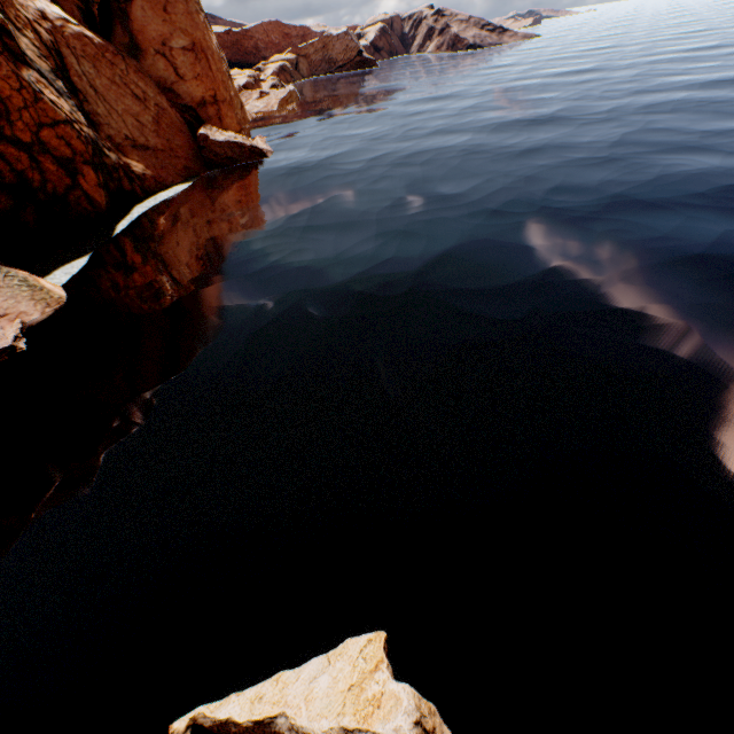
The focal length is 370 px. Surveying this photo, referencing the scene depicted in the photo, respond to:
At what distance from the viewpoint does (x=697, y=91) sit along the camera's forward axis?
3153cm

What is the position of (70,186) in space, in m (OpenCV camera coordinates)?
(-17.00, -10.36, 21.05)

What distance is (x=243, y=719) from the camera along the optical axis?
5.05 m

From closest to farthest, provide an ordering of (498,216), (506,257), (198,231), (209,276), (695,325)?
1. (695,325)
2. (506,257)
3. (209,276)
4. (498,216)
5. (198,231)

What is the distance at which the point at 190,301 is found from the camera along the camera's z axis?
14.5 m

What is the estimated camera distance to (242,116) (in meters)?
45.8

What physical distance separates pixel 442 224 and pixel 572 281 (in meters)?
6.98

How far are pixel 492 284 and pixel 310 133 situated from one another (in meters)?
33.8

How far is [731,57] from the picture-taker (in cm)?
4203

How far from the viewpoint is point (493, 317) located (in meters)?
11.5

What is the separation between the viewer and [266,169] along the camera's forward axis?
28.5m

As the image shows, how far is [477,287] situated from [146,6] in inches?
1572

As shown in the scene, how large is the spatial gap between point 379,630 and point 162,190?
30.6 metres

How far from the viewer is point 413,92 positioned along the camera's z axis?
51094 millimetres

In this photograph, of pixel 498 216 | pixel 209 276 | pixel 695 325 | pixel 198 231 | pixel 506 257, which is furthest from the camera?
pixel 198 231

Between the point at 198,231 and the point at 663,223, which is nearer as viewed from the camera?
the point at 663,223

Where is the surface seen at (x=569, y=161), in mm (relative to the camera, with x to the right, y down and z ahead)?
(12022, -12227, 21797)

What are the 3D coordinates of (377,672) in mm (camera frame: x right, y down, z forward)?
(152, 4258, 5113)

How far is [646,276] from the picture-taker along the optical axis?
12172 mm

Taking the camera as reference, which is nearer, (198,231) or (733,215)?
(733,215)

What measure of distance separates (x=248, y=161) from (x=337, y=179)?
37.8 ft

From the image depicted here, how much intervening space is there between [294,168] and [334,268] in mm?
17403
